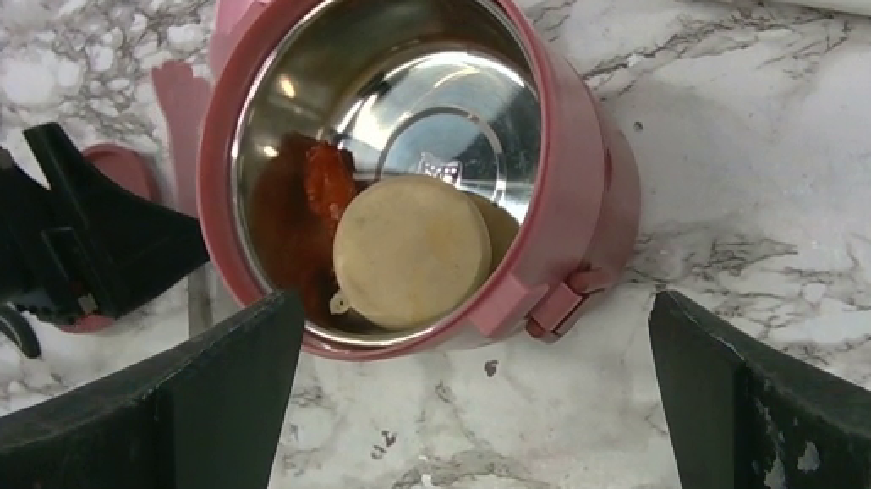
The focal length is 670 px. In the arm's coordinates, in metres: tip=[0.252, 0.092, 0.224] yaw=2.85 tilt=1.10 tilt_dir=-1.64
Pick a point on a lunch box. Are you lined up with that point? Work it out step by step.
Lunch box: pixel (577, 151)
Where the gripper would land if lowered vertically: (654, 325)
Gap right in the picture ≈ 0.003 m
Gap up in the picture ≈ 0.056 m
Picture right, in the arm's axes = (cos(yaw), sin(yaw)) = (cos(2.85), sin(2.85)) = (-0.958, 0.287)
Picture up, in the arm's axes = (-sin(yaw), cos(yaw)) = (-0.287, -0.958)
Move = gap right · picture right + gap up · picture up = 0.003 · (-0.958, 0.287) + 0.056 · (-0.287, -0.958) = (-0.019, -0.053) m
New position = tip + move = (0.252, 0.092) + (-0.019, -0.053) = (0.233, 0.039) m
Distance to move = √((-0.019)² + (-0.053)²) = 0.056 m
Lined up (within 0.02 m)? 0.056 ≥ 0.02, so no
